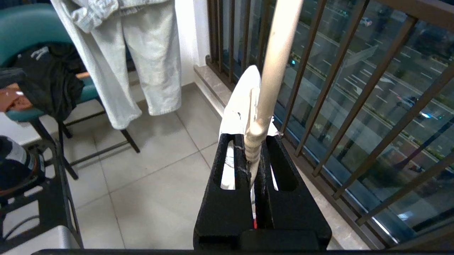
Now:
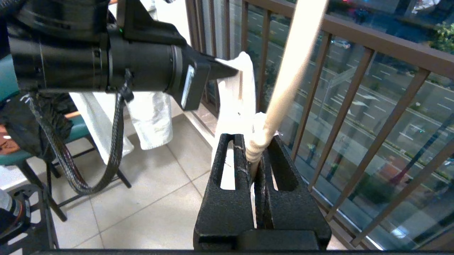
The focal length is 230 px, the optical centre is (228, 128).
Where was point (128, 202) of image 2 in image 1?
[137, 167]
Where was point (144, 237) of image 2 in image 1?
[151, 201]
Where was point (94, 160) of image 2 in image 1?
[104, 123]
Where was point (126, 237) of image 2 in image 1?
[135, 199]
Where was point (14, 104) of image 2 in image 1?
[26, 60]
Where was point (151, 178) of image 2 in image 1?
[159, 145]
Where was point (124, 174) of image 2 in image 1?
[133, 138]
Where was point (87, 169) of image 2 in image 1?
[97, 132]
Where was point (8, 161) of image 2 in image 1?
[22, 117]
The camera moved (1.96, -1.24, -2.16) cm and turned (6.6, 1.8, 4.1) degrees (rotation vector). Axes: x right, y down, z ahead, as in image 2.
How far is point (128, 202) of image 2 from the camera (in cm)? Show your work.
Same point in image 1: (137, 167)
Lens distortion: small
Corrected for the turn = (137, 167) rotated by (-6.6, -1.8, -4.1) degrees = (130, 203)
Disparity in x = 130 − 128 = 2 px, too small to triangulate
Depth ≈ 141.5 cm
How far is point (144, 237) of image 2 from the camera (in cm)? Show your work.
Same point in image 1: (151, 201)
Lens distortion: small
Corrected for the turn = (151, 201) rotated by (-6.6, -1.8, -4.1) degrees = (146, 238)
Disparity in x = 146 − 144 = 2 px, too small to triangulate
Depth ≈ 126.2 cm
